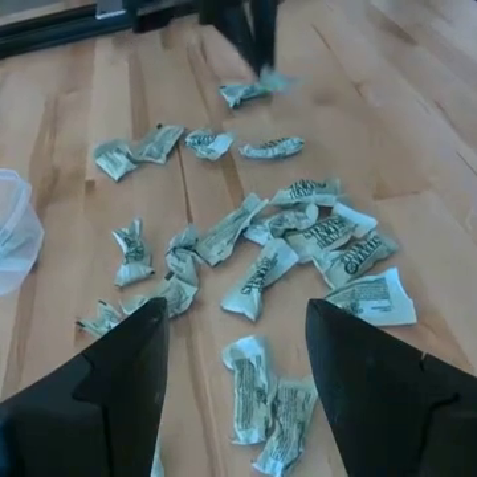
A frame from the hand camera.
The packet at (277, 259) right of the gripper? Return JSON. Answer: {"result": true}
How far forward of the tool tip is the packet at (277, 259), along the tool axis in cm? Return JSON. Answer: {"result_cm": 16.0}
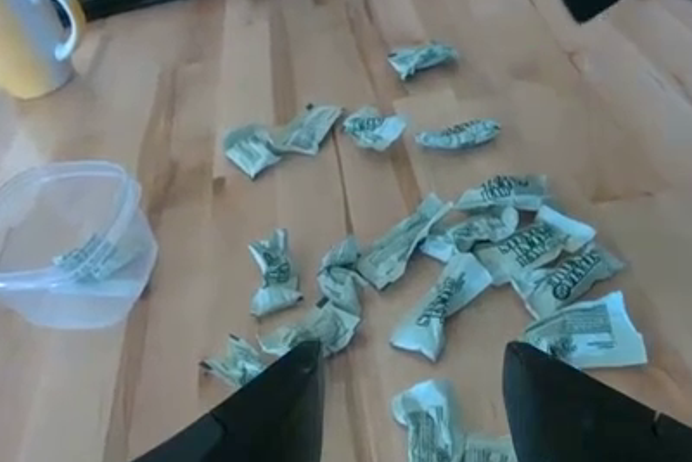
The packet at (466, 279) right of the gripper? Return JSON. Answer: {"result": true}
How far forward of the tool tip is the packet at (466, 279), along the tool axis in cm? Return JSON. Answer: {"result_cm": 16.0}
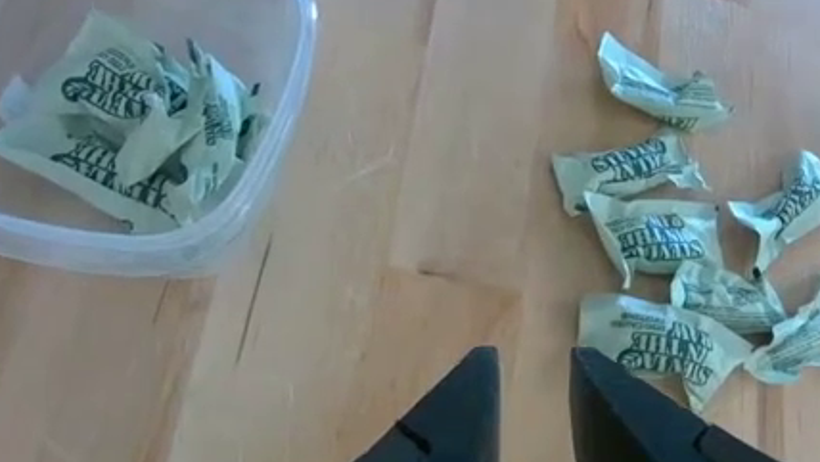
The packet at (660, 338) right of the gripper? Return JSON. Answer: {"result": true}
How far forward of the tool tip is the packet at (660, 338), along the tool axis in cm? Return JSON. Answer: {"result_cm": 7.7}
